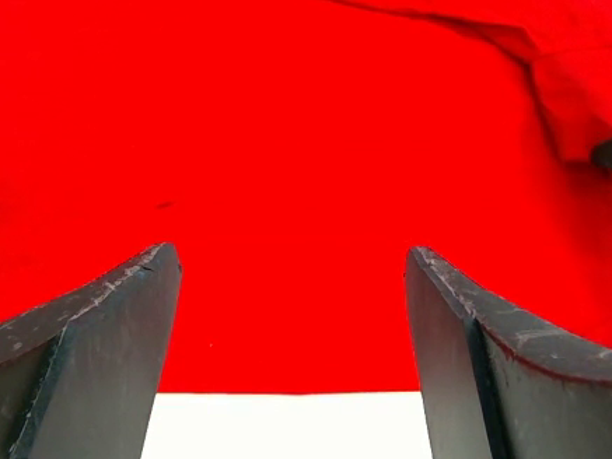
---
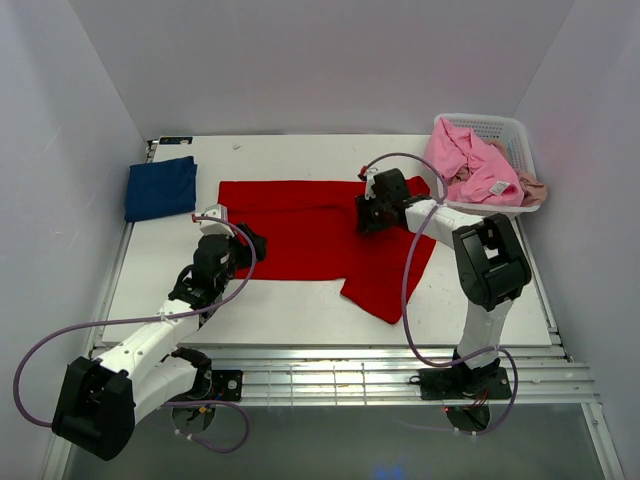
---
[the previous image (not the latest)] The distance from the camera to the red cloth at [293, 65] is 0.300 m.
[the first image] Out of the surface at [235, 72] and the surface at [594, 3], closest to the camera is the surface at [235, 72].
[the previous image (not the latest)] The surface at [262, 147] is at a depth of 0.284 m.
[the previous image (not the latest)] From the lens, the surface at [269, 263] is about 0.275 m away.
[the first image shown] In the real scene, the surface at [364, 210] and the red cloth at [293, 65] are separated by 0.090 m, point to point.
